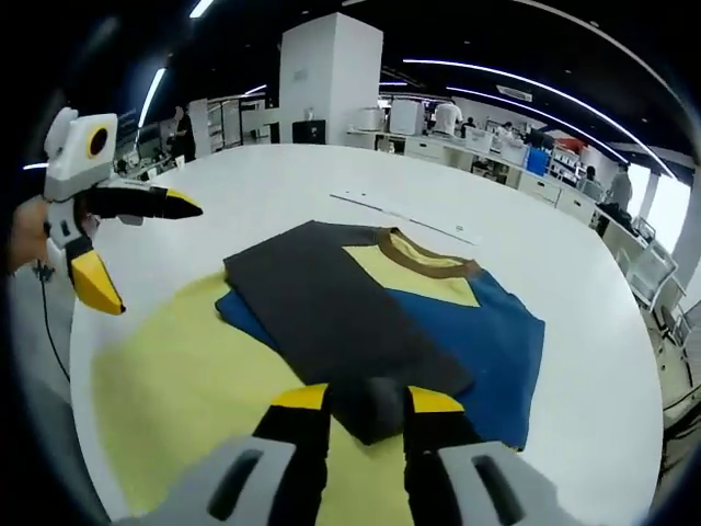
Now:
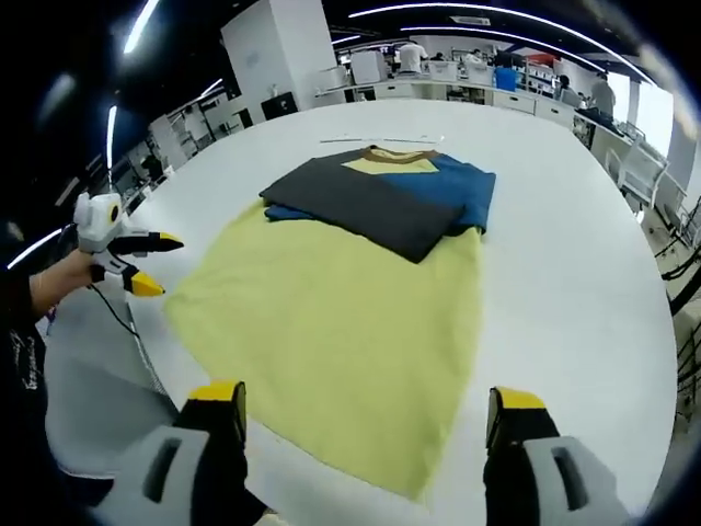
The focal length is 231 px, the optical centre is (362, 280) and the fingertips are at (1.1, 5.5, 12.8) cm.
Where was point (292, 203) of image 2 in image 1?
[254, 298]
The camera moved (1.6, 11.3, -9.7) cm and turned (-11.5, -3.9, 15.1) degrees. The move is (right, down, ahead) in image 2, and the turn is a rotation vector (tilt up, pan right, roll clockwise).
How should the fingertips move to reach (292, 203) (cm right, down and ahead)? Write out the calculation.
Match in image 1: (254, 298)
Lens distortion: too large to triangulate
Depth ~ 30.3 cm
Right of the camera ~ -9.8 cm
Down from the camera ~ -11.0 cm
From the fingertips = (right, down, depth) - fingertips = (-9.8, -11.0, 30.3) - (1.1, 5.5, 12.8) = (-10.9, -16.5, 17.5) cm
Would the fingertips close on that exact spot? no
